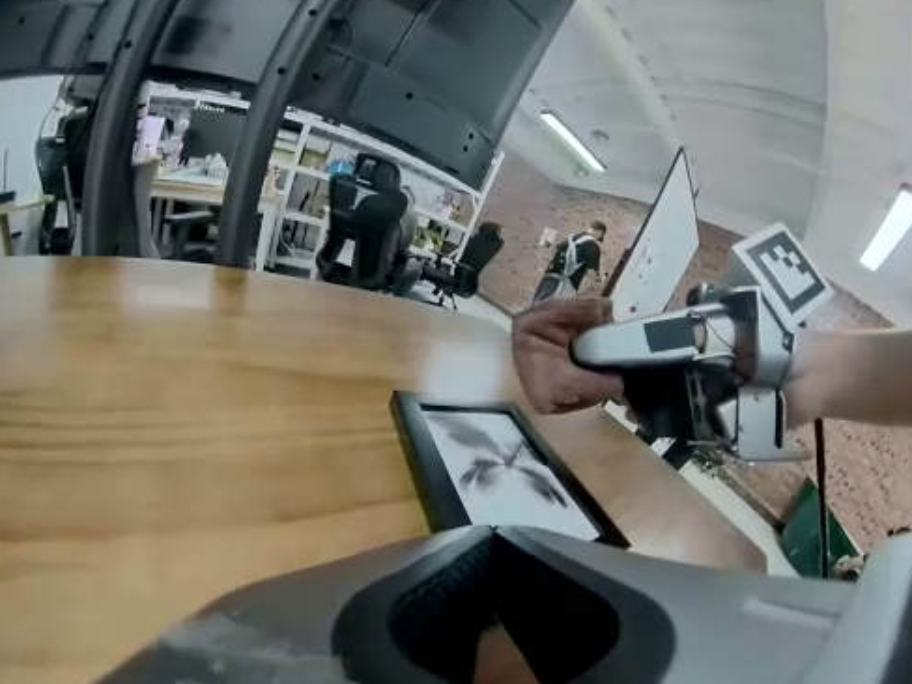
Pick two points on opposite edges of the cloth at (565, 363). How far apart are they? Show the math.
Actual size ≈ 8.0 cm
Edge pixels: (555, 297), (573, 410)
Size in pixels = √((573 − 555)² + (410 − 297)²) = 114 px
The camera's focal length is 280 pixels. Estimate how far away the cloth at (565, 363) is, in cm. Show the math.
Distance = focal length × actual size ÷ size in pixels = 280 × 8.0 ÷ 114 = 19.6 cm
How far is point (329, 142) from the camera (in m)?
2.147
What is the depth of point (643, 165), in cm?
259.3
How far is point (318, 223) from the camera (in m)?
2.318
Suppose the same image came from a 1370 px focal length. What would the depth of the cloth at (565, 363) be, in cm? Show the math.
Distance = focal length × actual size ÷ size in pixels = 1370 × 8.0 ÷ 114 = 96.1 cm
